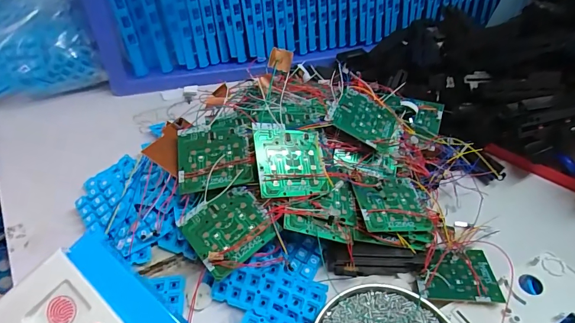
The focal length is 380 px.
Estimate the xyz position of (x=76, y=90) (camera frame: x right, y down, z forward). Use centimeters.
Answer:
(-30.2, -10.1, 54.7)

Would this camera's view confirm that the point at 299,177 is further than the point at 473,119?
No

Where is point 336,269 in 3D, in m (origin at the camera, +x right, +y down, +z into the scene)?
(0.050, 0.110, 0.391)

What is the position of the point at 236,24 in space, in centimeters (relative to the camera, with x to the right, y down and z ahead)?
(-7.5, -20.1, 56.1)

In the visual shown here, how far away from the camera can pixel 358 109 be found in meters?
0.429

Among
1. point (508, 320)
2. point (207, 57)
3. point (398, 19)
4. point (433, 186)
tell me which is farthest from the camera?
point (398, 19)

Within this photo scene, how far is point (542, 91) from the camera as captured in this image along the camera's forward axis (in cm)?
49.7

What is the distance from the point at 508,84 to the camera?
1.644 feet

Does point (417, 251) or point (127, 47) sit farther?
point (127, 47)

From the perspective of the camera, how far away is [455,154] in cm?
44.8

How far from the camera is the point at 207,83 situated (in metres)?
0.590

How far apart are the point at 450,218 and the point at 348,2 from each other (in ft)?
1.209

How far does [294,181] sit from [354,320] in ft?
0.453

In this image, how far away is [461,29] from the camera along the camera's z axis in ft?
1.969

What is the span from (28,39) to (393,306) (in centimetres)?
55.5

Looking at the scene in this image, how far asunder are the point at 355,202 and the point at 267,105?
0.137 m

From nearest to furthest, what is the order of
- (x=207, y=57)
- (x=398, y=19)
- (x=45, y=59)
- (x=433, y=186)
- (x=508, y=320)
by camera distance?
1. (x=508, y=320)
2. (x=433, y=186)
3. (x=45, y=59)
4. (x=207, y=57)
5. (x=398, y=19)

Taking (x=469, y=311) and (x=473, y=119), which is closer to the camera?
(x=469, y=311)

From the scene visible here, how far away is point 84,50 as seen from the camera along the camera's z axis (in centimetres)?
52.5

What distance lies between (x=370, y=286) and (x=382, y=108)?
0.201 metres

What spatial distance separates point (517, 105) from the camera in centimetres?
49.7

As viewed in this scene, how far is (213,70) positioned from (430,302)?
437mm

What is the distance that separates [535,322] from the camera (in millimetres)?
344
